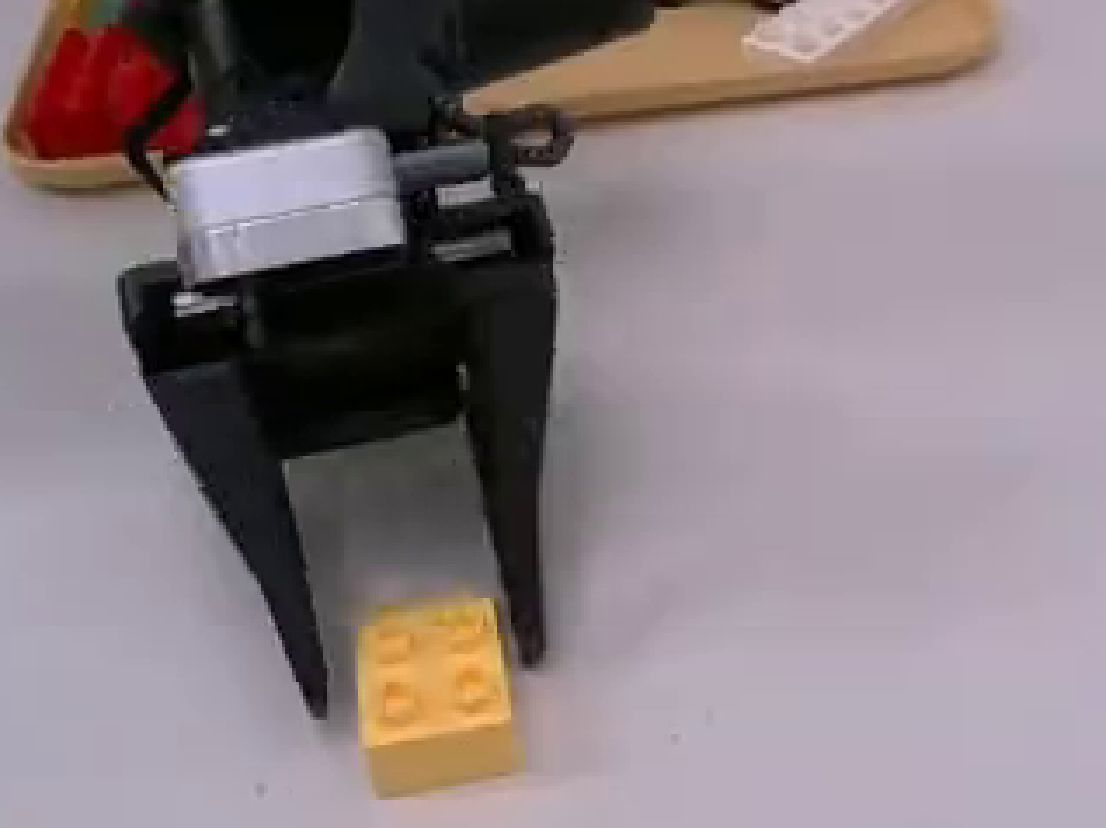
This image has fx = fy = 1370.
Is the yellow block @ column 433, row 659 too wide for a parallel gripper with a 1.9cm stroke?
yep
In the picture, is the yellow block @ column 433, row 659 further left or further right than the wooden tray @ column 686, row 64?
left
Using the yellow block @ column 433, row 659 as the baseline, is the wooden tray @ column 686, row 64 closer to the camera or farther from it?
farther
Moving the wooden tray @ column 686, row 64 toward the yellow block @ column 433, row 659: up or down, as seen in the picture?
down
